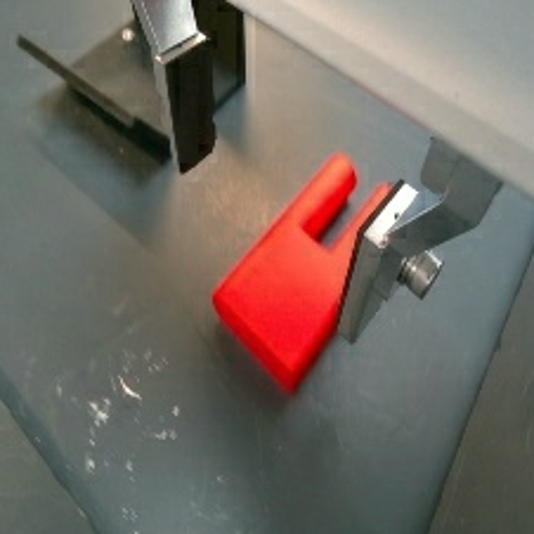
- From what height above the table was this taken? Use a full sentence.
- The lens's height over the table is 16.4 cm.
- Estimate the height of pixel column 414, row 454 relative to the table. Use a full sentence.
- Pixel column 414, row 454 is 0.0 cm above the table.
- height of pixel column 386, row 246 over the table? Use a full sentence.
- Pixel column 386, row 246 is 8.4 cm above the table.
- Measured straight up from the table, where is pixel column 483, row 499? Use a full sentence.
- Pixel column 483, row 499 is 2.0 cm above the table.
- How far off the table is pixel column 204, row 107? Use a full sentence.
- Relative to the table, the height of pixel column 204, row 107 is 6.8 cm.
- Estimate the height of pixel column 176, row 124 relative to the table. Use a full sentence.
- Pixel column 176, row 124 is 6.8 cm above the table.
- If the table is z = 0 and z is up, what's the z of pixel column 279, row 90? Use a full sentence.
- Measured up from the table, pixel column 279, row 90 is at 0.0 cm.
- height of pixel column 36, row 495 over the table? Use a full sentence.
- Relative to the table, the height of pixel column 36, row 495 is 1.7 cm.
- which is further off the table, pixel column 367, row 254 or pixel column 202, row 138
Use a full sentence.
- The one that's higher is pixel column 367, row 254.
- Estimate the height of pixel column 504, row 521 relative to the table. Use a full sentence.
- Relative to the table, the height of pixel column 504, row 521 is 2.7 cm.
